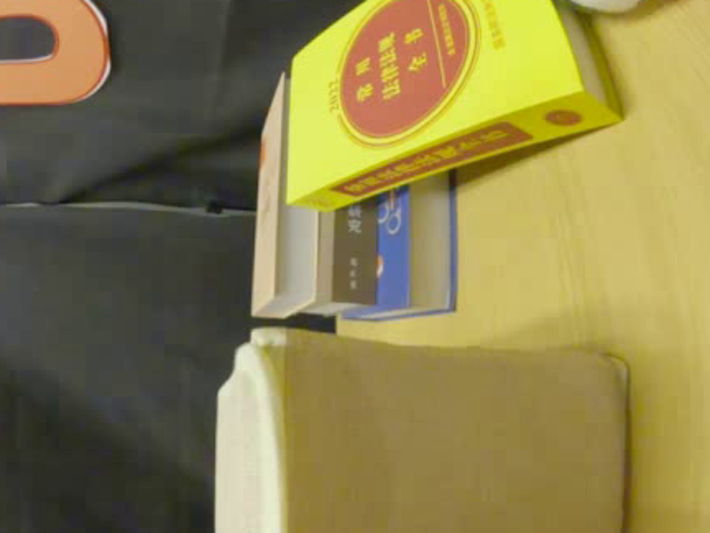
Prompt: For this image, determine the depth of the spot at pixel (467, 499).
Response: 15.0 cm

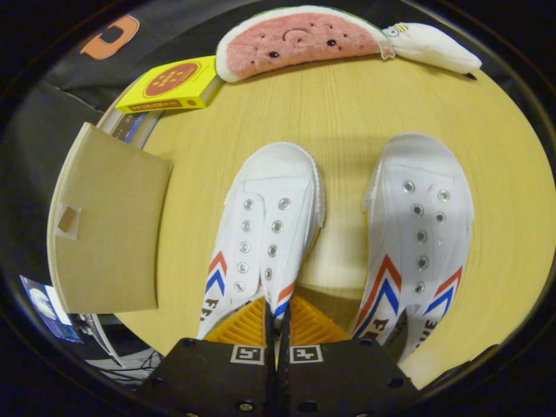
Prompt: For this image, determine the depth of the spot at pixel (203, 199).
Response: 22.8 cm

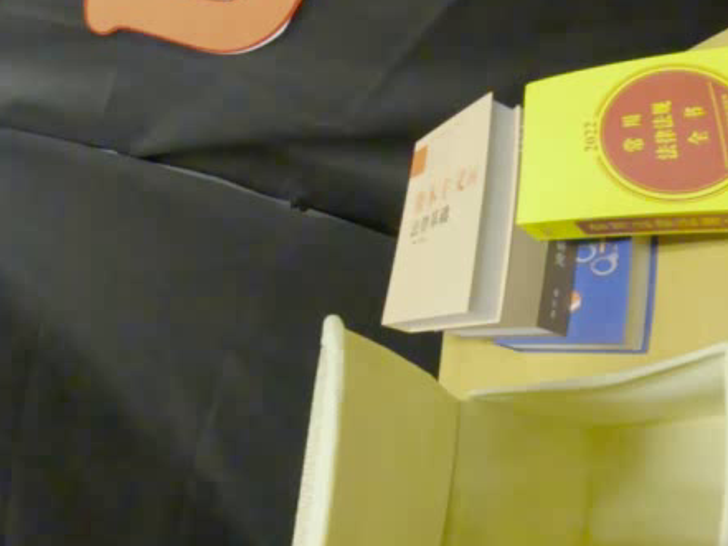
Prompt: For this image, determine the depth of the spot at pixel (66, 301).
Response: 82.0 cm

